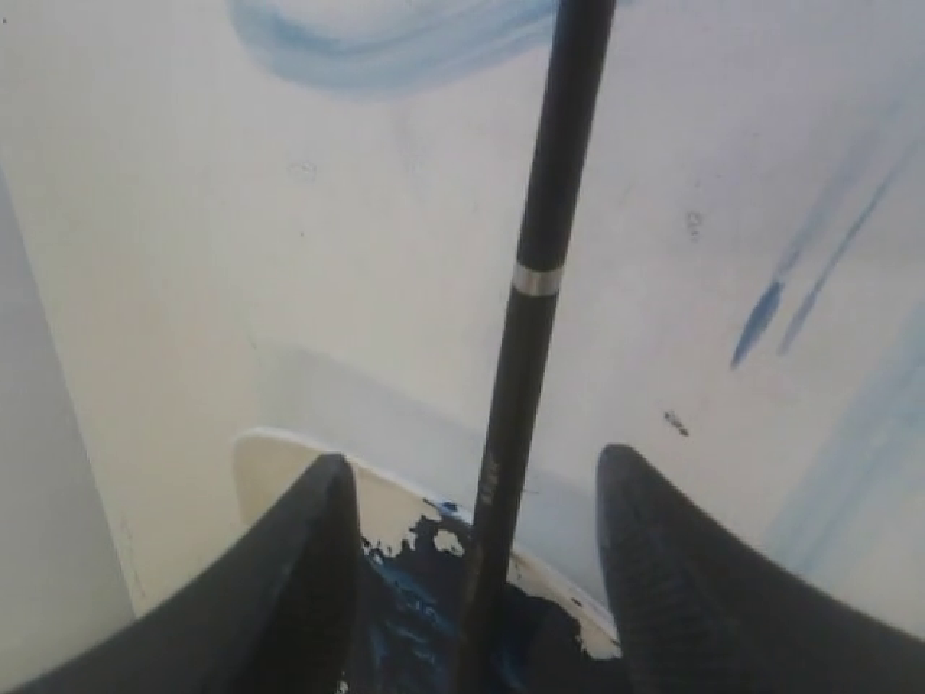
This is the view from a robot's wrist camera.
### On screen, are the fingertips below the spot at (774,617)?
no

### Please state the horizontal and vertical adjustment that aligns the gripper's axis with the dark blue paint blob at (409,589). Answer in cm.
left: 1.9, down: 11.3

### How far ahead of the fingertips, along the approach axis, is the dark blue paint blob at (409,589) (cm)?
11.3

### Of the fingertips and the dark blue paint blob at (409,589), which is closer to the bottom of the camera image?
the dark blue paint blob at (409,589)

